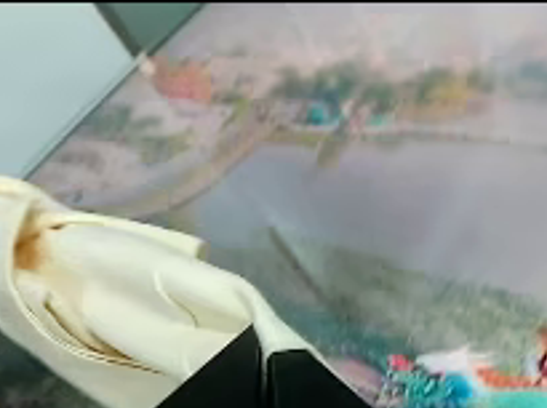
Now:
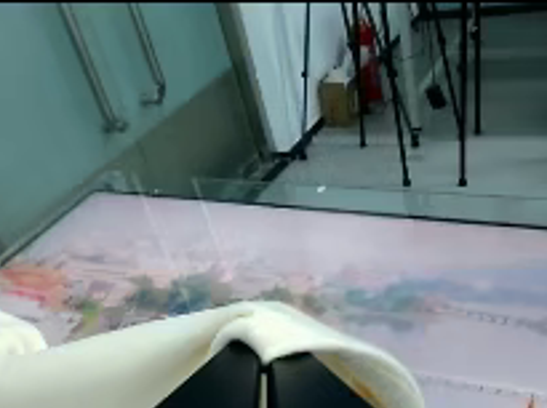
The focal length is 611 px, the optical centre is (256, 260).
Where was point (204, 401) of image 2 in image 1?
on the gripper
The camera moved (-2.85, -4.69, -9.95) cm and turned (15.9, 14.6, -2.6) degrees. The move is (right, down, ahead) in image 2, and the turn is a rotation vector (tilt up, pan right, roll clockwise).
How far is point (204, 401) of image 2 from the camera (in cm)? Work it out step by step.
Match in image 1: it moves with the camera, so can't triangulate
Depth by eye ≈ 14.1 cm
